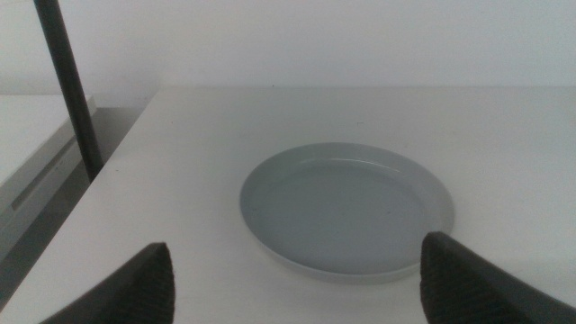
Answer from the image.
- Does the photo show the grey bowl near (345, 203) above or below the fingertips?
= above
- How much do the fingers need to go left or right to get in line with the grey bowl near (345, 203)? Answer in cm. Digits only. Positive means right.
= +5.1
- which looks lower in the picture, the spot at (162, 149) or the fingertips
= the fingertips
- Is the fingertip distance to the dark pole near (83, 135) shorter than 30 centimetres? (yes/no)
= no
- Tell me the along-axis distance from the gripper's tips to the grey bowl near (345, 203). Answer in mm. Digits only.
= 246
